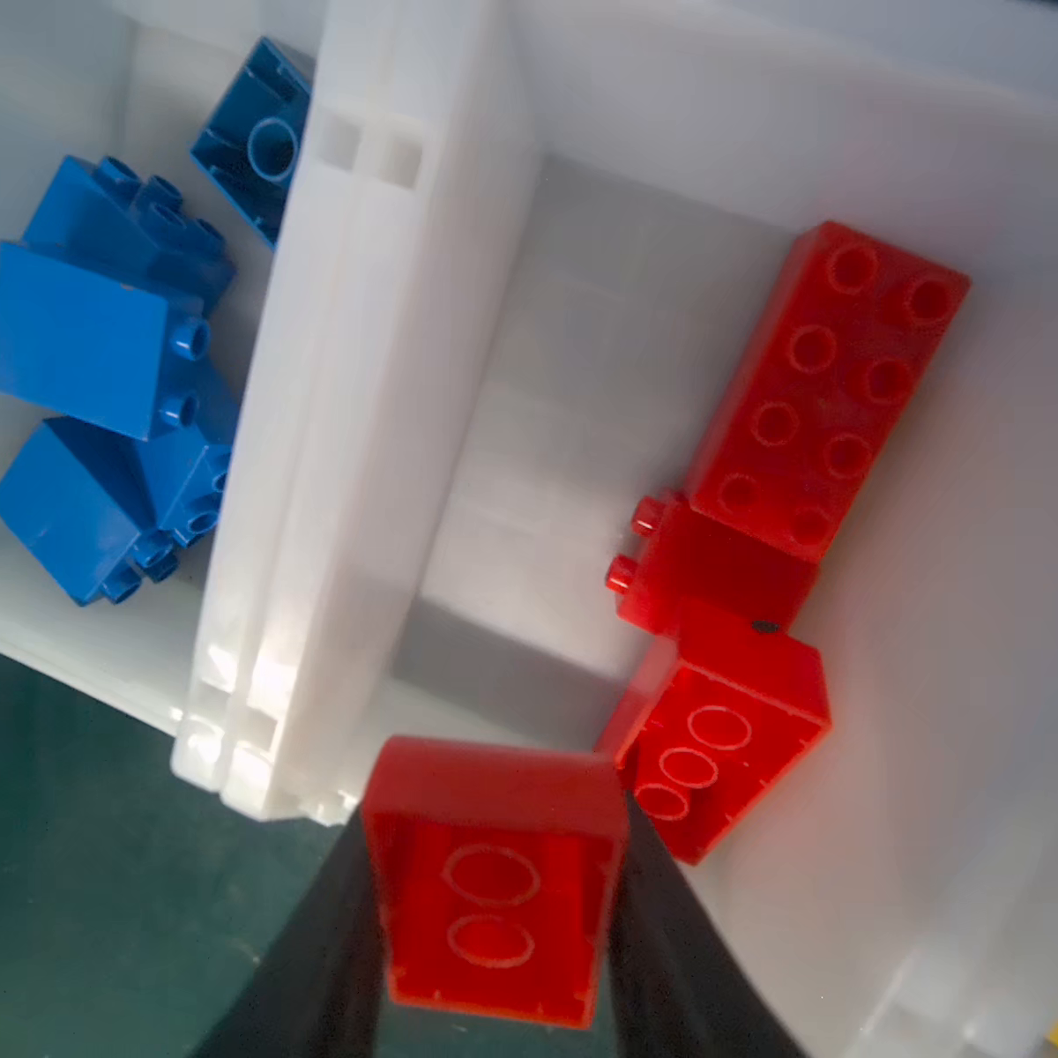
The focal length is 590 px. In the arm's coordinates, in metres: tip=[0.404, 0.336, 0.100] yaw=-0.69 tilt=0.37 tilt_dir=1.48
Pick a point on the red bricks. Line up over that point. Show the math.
Red bricks: at (832, 383)
Where the gripper would land: (474, 833)
Offset right in the image ≈ 0.067 m
Offset up in the image ≈ 0.066 m
Image right, in the arm's axes = (cos(yaw), sin(yaw)) = (cos(-0.69), sin(-0.69)) = (0.771, -0.637)
Image up, in the arm's axes = (-sin(yaw), cos(yaw)) = (0.637, 0.771)
Move = offset right × image right + offset up × image up = 0.067 × (0.771, -0.637) + 0.066 × (0.637, 0.771) = (0.094, 0.008) m
Goal = tip + move = (0.404, 0.336) + (0.094, 0.008) = (0.498, 0.344) m
Length of the move = √(0.094² + 0.008²) = 0.094 m
Lined up to begin with (within 0.02 m)? 0.094 ≥ 0.02, so no
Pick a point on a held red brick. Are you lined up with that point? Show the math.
Held red brick: at (495, 877)
Where the gripper would land: (474, 833)
Offset right in the image ≈ 0.007 m
Offset up in the image ≈ 0.007 m (measured in the arm's xy plane; from this camera angle, the point appears below the landing spot)
Image right, in the arm's axes = (cos(yaw), sin(yaw)) = (cos(-0.69), sin(-0.69)) = (0.771, -0.637)
Image up, in the arm's axes = (-sin(yaw), cos(yaw)) = (0.637, 0.771)
Move = offset right × image right + offset up × image up = 0.007 × (0.771, -0.637) + 0.007 × (0.637, 0.771) = (0.010, 0.001) m
Goal = tip + move = (0.404, 0.336) + (0.010, 0.001) = (0.414, 0.337) m
Length of the move = √(0.010² + 0.001²) = 0.010 m
Lined up (within 0.02 m)? 0.010 < 0.02, so yes
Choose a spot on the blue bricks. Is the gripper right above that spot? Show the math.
Blue bricks: at (80, 358)
Where the gripper would land: (474, 833)
Offset right in the image ≈ -0.099 m
Offset up in the image ≈ 0.071 m
Image right, in the arm's axes = (cos(yaw), sin(yaw)) = (cos(-0.69), sin(-0.69)) = (0.771, -0.637)
Image up, in the arm's axes = (-sin(yaw), cos(yaw)) = (0.637, 0.771)
Move = offset right × image right + offset up × image up = -0.099 × (0.771, -0.637) + 0.071 × (0.637, 0.771) = (-0.031, 0.118) m
Goal = tip + move = (0.404, 0.336) + (-0.031, 0.118) = (0.373, 0.454) m
Length of the move = √((-0.031)² + 0.118²) = 0.122 m
Lined up (within 0.02 m)? 0.122 ≥ 0.02, so no
